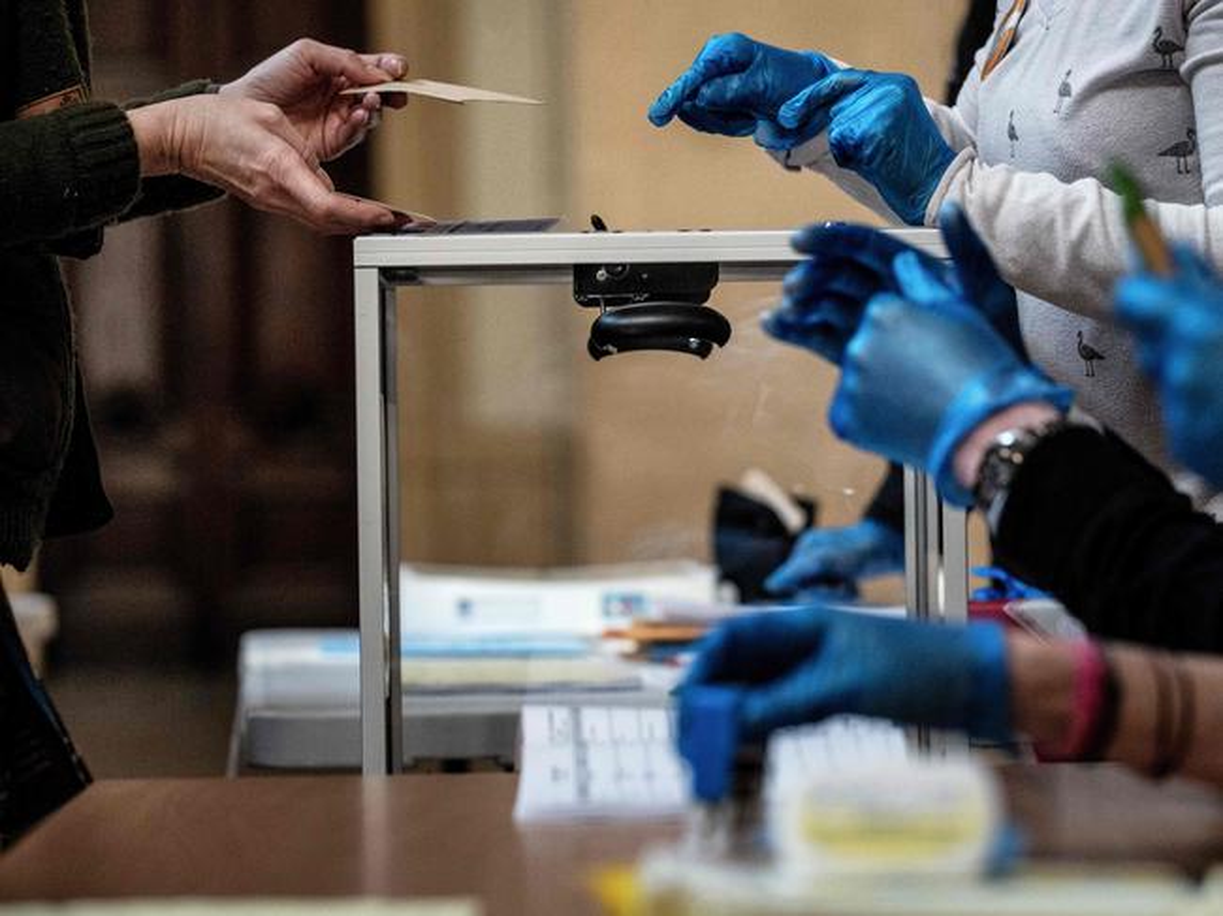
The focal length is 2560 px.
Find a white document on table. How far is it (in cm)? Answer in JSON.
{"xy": [653, 764], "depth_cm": 147.1}
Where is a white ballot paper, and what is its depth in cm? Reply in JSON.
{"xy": [443, 93], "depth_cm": 181.5}
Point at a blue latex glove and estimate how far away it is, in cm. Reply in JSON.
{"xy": [853, 672], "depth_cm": 127.5}
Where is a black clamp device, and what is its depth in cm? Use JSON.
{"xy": [650, 307], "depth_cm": 178.4}
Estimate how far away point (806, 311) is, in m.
1.556
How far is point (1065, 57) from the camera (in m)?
1.889
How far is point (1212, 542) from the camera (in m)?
1.388
